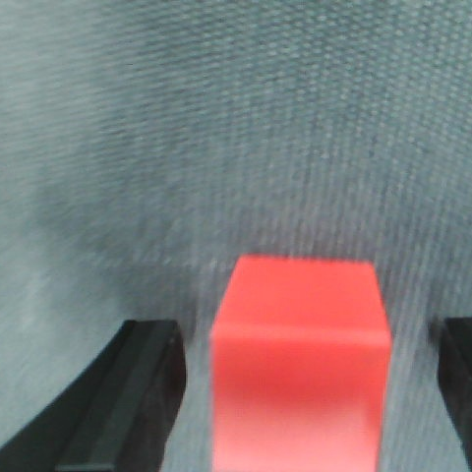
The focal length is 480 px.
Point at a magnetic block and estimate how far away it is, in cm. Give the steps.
Location: (299, 363)
Edge pixels: (211, 363), (388, 363)
Apparent size = 388 − 211 = 177 px
True size ≈ 3.3 cm
Distance from the camera = focal length × true size ÷ apparent size = 480 × 3.3 ÷ 177 = 8.9 cm
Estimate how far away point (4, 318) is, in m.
0.117
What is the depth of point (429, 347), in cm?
11.8
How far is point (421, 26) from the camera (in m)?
0.096
